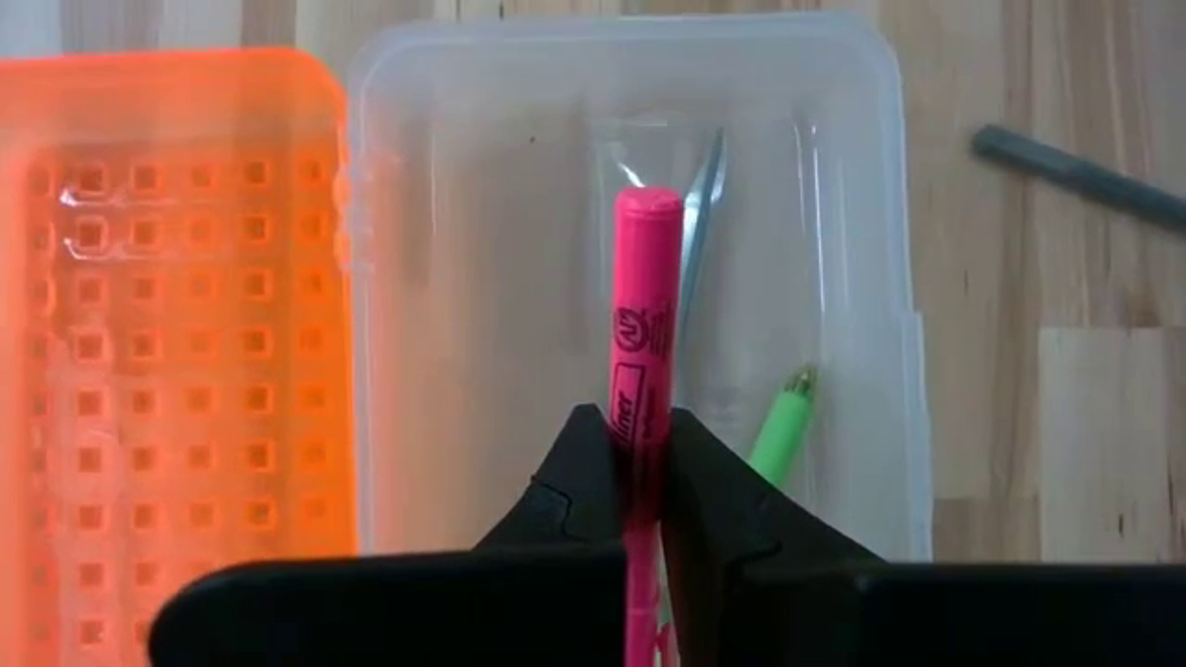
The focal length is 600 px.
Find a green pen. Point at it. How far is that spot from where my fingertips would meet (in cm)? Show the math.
Where the fingertips would meet: at (652, 444), depth ≈ 11.0 cm
Green pen: at (784, 417), depth ≈ 16.4 cm
Forward = object depth − fingertip depth = 16.4 − 11.0 = 5.4 cm
Right of the fingertips ≈ 4.1 cm
Down from the fingertips ≈ 0.2 cm
Total distance = √(forward² + right² + down²) = √(5.4² + 4.1² + 0.2²) = 6.8 cm
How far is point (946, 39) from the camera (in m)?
0.175
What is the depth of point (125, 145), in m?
0.172
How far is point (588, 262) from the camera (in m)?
0.176
